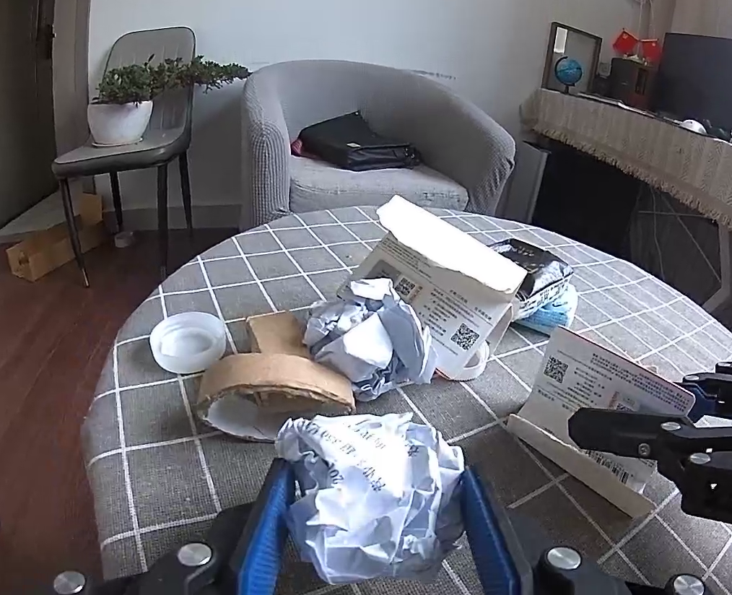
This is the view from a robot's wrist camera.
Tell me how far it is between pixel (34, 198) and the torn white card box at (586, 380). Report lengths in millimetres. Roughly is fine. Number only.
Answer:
2837
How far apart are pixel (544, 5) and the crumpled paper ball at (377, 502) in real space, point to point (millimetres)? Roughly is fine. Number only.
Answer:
1898
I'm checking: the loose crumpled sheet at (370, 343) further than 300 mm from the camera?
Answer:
No
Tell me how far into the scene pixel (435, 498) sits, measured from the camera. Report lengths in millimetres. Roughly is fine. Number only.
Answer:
101
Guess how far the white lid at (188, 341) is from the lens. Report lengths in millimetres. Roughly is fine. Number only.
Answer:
220
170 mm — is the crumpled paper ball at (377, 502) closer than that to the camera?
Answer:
Yes
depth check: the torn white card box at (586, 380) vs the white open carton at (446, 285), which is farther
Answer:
white open carton
